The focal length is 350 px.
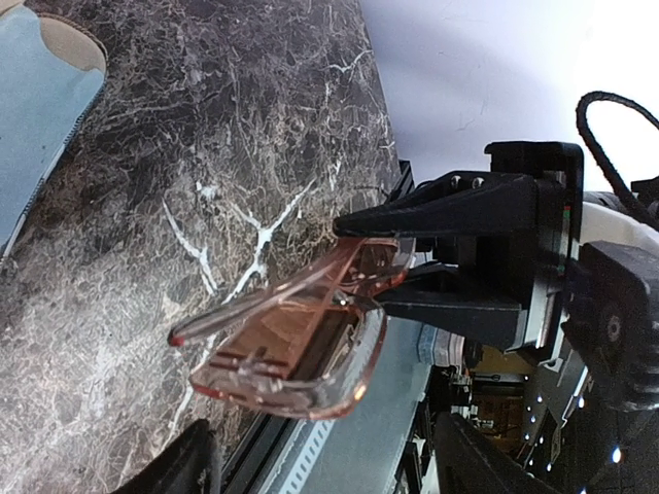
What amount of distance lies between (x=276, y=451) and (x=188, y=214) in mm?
219

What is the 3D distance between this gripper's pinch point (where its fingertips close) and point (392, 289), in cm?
6.8

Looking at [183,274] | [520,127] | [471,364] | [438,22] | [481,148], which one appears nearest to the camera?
[183,274]

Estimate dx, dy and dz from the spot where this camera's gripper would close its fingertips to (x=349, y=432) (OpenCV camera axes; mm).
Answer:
(35, 185, 323)

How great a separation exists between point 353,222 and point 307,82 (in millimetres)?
263

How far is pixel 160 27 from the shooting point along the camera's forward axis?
177 mm

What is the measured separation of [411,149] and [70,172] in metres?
0.647

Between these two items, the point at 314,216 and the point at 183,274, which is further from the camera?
the point at 314,216

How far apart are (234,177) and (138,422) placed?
0.576ft

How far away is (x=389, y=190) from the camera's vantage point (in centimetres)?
56.9

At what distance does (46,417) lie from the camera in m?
0.119

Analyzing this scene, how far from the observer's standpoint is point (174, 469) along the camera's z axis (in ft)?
0.207

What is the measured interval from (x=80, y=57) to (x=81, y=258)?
97 mm

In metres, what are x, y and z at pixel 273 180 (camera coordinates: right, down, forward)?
(-0.039, -0.056, 0.288)

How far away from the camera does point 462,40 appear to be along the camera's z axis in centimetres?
51.4

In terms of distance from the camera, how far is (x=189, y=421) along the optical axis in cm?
20.1

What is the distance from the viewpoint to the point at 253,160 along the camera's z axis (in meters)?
0.267

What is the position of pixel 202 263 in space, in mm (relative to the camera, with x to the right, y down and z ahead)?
(-77, 10, 220)

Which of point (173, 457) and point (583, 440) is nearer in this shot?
point (173, 457)

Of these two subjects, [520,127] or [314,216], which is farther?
[520,127]

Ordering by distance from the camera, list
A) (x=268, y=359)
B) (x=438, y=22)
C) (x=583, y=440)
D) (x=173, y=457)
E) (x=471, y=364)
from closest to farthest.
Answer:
(x=173, y=457) → (x=268, y=359) → (x=438, y=22) → (x=471, y=364) → (x=583, y=440)

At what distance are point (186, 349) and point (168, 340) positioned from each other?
0.058ft

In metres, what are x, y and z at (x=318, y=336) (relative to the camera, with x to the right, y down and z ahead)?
(-0.001, 0.028, 0.110)

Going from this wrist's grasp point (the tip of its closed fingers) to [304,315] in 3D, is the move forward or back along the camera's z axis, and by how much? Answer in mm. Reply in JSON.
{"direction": "forward", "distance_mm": 28}

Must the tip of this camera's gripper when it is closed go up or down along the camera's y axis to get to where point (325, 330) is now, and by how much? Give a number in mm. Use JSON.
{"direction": "up", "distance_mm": 27}

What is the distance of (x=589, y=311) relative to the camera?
8.7 centimetres

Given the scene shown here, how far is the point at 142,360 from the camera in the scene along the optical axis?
6.88 inches
